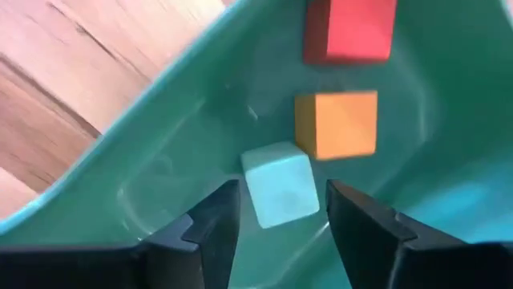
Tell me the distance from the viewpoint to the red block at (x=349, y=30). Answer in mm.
109 mm
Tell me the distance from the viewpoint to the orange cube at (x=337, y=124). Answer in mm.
123 mm
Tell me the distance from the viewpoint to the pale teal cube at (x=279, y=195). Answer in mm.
120 mm
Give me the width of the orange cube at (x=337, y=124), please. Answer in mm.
41 mm
